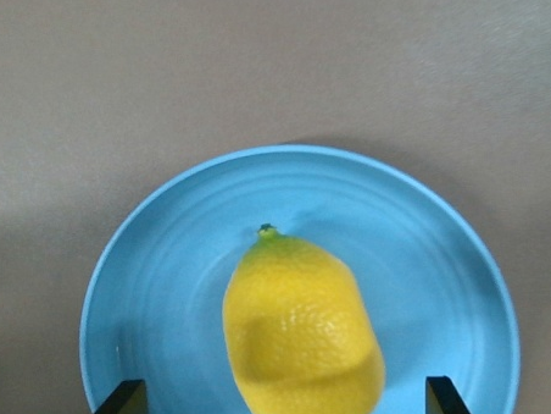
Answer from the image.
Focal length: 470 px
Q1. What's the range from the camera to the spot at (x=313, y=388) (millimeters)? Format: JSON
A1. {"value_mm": 163}

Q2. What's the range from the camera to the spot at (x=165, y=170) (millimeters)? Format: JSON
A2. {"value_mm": 227}

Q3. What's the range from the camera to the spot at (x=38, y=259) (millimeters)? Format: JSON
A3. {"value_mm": 242}

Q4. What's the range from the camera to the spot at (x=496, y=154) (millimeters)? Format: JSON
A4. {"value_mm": 204}

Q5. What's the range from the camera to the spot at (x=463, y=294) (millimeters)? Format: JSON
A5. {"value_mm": 200}

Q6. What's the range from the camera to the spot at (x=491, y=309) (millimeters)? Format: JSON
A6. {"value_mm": 195}

